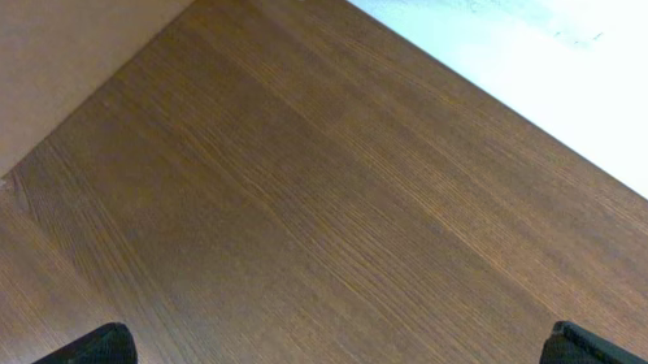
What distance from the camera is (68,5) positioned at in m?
0.44

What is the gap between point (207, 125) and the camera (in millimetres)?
487

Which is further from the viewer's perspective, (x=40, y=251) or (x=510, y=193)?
(x=40, y=251)

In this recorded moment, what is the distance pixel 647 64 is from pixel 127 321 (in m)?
0.50

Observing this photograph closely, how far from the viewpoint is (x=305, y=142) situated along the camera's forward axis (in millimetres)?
464

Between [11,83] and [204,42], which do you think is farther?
[204,42]

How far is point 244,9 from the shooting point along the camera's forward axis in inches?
21.08

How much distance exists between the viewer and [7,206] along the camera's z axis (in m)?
0.48

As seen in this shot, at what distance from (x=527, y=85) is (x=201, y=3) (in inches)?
15.90

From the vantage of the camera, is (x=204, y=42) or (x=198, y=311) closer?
(x=198, y=311)

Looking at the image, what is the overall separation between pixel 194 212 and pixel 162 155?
3.15 inches

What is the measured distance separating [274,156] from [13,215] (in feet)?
0.97

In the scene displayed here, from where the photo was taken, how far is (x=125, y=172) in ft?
1.57

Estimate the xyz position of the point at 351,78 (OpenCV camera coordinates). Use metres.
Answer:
(0.032, -0.117, 0.484)

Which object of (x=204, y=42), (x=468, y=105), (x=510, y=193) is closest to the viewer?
(x=510, y=193)

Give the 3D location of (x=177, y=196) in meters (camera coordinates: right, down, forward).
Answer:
(-0.157, 0.016, 0.462)

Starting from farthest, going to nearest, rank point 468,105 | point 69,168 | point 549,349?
point 69,168, point 468,105, point 549,349

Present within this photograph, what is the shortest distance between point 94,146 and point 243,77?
18.8 cm

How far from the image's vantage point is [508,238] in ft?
1.32

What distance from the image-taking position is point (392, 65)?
1.582 ft

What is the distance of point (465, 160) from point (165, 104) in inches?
13.61

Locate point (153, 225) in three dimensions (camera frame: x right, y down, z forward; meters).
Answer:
(-0.179, 0.046, 0.454)

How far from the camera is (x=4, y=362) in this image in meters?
0.43
